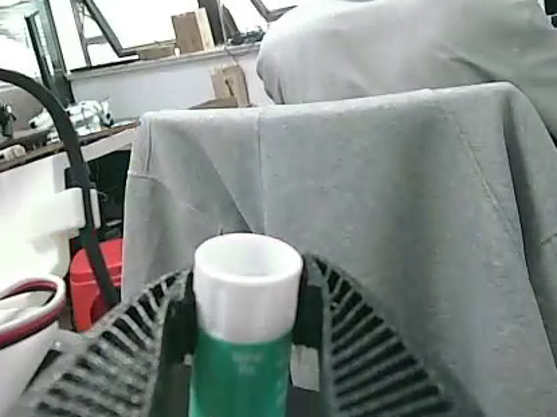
Q: Find the distance between the green-and-white glue stick at column 238, row 401 and the camera. Tell me briefly.
A: Depth: 12.6 centimetres.
Q: The spot at column 540, row 330 is how far from the camera? Answer in a sentence.
A: That's 53.2 centimetres.
Q: What's the depth to the spot at column 412, row 307? Tell me briefly.
A: About 59.1 centimetres.
Q: For this image, determine the depth of the spot at column 269, row 204. Tell me briefly.
A: 63.1 centimetres, roughly.
Q: For the spot at column 521, row 11 and the spot at column 479, row 284, whose distance to the camera is larger? Answer in a sentence.
A: The more distant is the spot at column 521, row 11.
Q: how much further is the spot at column 401, row 296 than the spot at column 364, row 413 from the cam
Answer in a sentence.
A: The spot at column 401, row 296 is 50.4 centimetres farther back.
